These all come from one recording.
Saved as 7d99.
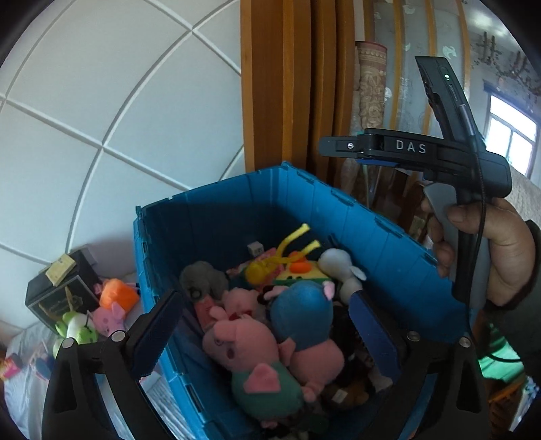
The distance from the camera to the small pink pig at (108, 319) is 415 millimetres.
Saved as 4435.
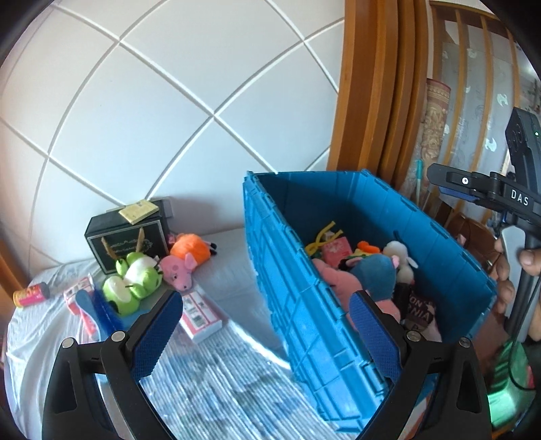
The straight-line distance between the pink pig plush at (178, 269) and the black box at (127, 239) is 193 millimetres.
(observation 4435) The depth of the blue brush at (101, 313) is 391 millimetres.
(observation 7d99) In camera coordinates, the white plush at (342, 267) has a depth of 402 millimetres.
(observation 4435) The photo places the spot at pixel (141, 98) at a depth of 435 millimetres.
